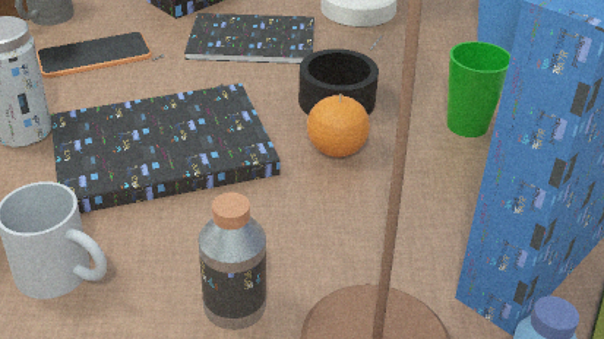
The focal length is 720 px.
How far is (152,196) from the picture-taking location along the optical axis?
75.0cm

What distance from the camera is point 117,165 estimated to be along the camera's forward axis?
2.493ft

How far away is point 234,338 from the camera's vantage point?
2.040 ft

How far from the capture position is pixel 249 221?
1.912 feet

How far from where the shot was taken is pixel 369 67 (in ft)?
2.893

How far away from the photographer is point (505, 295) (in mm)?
619

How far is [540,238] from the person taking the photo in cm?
56.5

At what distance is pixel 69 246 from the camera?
626mm

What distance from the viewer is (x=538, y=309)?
53.3 centimetres
